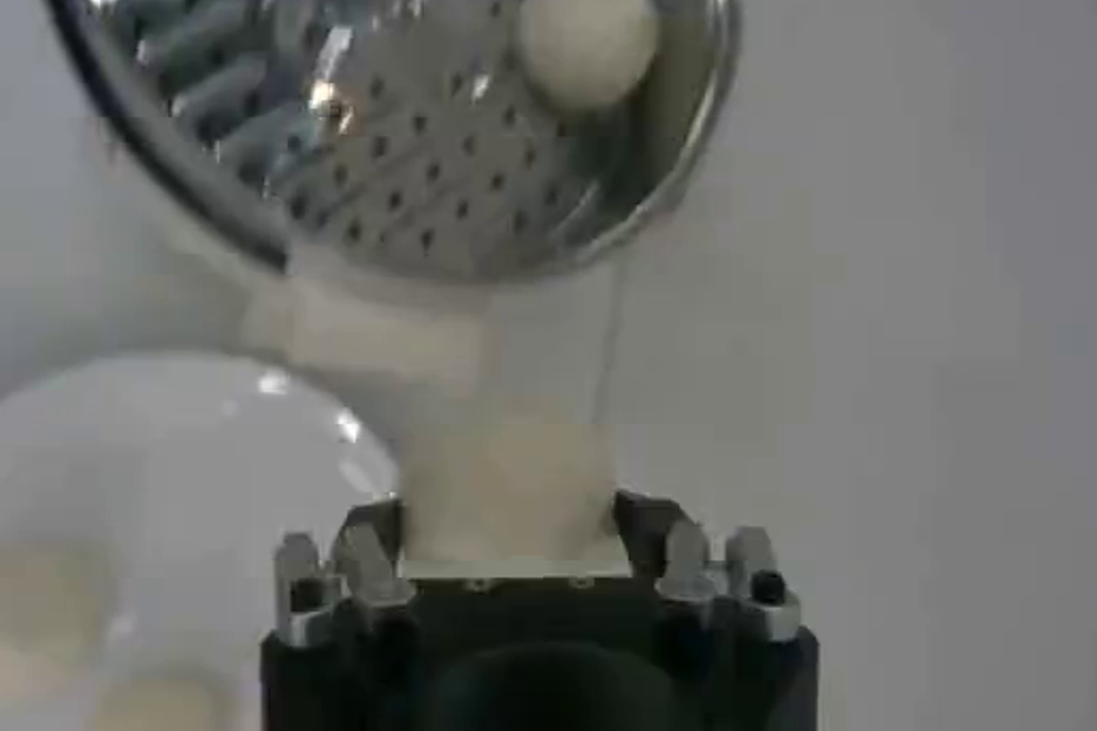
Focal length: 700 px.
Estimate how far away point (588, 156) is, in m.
0.37
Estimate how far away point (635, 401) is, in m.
0.56
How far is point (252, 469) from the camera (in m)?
0.42
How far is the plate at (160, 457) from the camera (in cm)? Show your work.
Real size ≈ 18.3 cm
Edge pixels: (108, 361), (108, 683)
Size in the image = 683 - 361 = 322 px
Depth = focal length × real size / size in the image = 700 × 18.3 / 322 = 39.8 cm
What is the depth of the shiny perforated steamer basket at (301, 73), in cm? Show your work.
Real size ≈ 26.1 cm
Edge pixels: (103, 115), (716, 115)
Size in the image = 716 - 103 = 613 px
Depth = focal length × real size / size in the image = 700 × 26.1 / 613 = 29.8 cm
